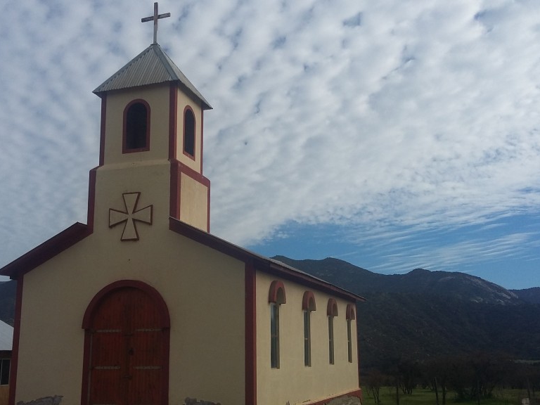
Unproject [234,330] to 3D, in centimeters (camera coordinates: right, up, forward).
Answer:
(-76, -273, 1370)

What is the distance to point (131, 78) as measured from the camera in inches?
645

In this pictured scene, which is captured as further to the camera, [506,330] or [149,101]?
[506,330]

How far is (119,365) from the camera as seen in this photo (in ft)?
47.3

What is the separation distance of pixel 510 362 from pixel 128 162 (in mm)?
37697

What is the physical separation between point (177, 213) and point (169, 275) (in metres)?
1.47

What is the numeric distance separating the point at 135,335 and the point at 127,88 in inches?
245

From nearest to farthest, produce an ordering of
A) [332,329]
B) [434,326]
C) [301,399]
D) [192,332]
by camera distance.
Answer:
1. [192,332]
2. [301,399]
3. [332,329]
4. [434,326]

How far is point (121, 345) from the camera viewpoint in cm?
1454

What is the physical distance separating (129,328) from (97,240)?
7.42ft

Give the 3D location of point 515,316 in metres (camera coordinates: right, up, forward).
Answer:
(30.39, -14.10, 80.90)

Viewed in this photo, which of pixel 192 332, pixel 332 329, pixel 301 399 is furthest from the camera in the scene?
pixel 332 329

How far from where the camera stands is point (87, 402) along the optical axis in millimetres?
14324

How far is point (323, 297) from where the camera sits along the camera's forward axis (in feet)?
64.2

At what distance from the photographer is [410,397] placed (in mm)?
38707

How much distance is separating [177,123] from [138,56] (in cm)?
273

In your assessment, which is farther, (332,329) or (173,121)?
(332,329)

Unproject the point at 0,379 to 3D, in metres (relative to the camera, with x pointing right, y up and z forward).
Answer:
(-10.93, -7.17, 25.59)

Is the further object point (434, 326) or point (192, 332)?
point (434, 326)

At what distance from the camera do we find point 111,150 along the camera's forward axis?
52.7 feet

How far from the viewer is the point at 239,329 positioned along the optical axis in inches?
537

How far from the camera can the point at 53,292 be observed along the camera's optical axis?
15.3m

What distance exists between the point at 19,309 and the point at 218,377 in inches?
215
